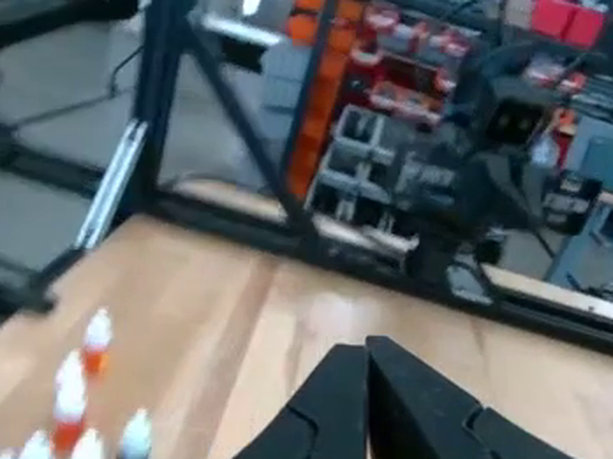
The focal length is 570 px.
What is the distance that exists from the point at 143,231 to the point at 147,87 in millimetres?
158

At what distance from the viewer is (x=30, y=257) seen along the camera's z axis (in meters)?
2.083

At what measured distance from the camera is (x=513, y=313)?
0.672 m

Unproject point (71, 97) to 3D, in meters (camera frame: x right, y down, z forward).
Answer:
(-1.536, -0.858, 3.772)

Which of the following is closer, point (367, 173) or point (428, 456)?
point (428, 456)

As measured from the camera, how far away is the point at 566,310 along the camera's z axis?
723mm

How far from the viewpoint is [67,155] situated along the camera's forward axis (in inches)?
28.44

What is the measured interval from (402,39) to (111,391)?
2.034 meters

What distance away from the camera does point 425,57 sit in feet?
7.139

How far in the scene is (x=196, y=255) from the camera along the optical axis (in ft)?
2.041

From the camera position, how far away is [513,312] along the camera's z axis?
2.212ft

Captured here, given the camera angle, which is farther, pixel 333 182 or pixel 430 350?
pixel 333 182

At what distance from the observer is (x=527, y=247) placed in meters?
3.498

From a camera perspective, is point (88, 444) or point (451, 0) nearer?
point (88, 444)

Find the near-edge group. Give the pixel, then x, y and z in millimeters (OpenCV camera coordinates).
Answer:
(37, 458), at (-138, 118, 286)

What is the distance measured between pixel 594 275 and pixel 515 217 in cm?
316.9

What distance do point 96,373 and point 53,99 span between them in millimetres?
3634

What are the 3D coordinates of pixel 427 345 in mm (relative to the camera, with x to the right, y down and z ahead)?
(124, 120, 579)
